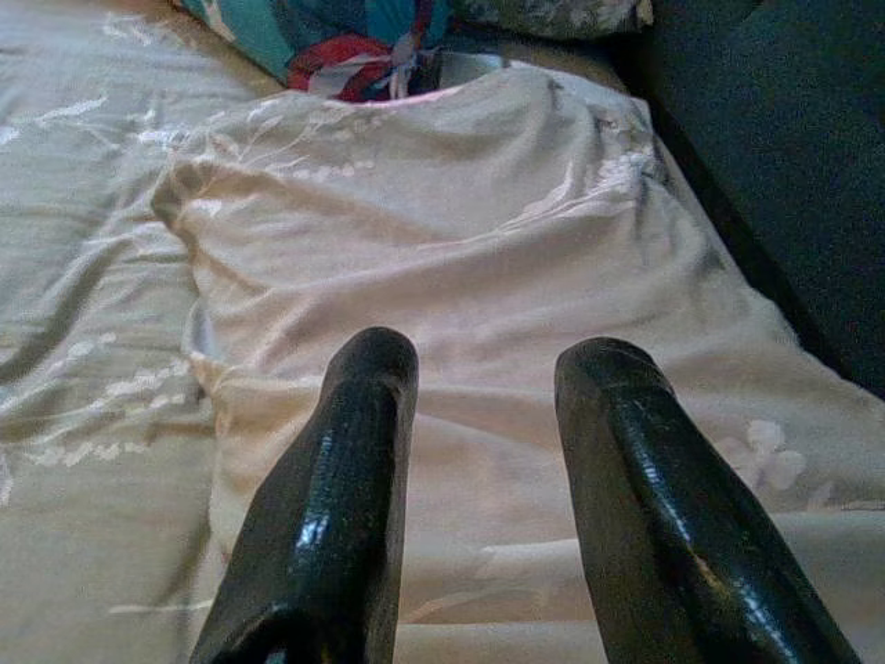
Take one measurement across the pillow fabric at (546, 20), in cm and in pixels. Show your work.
Actual span ≈ 25.3 cm
Endpoints: (463, 20), (651, 20)
Span in pixels = 651 − 463 = 188 px
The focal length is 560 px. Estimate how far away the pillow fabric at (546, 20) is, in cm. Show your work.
Depth = focal length × actual span / span in pixels = 560 × 25.3 / 188 = 75.4 cm
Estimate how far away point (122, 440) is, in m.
0.361
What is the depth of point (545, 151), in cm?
44.0
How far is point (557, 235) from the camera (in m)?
0.374
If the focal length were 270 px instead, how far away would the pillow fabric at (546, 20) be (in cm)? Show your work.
Depth = focal length × actual span / span in pixels = 270 × 25.3 / 188 = 36.3 cm
